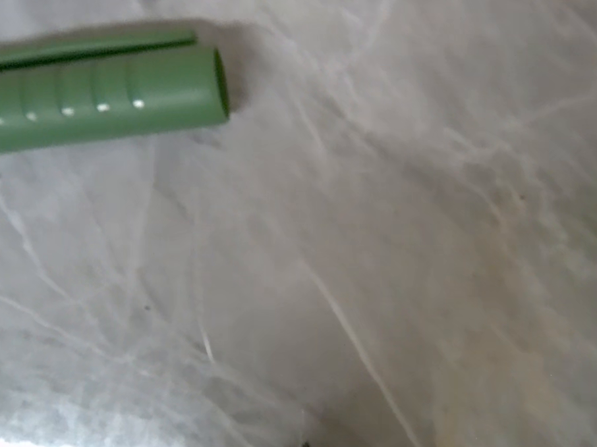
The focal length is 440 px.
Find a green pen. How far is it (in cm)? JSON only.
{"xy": [67, 106], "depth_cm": 7.8}
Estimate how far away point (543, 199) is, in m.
0.091
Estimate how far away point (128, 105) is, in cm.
7.8
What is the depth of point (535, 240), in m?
0.092
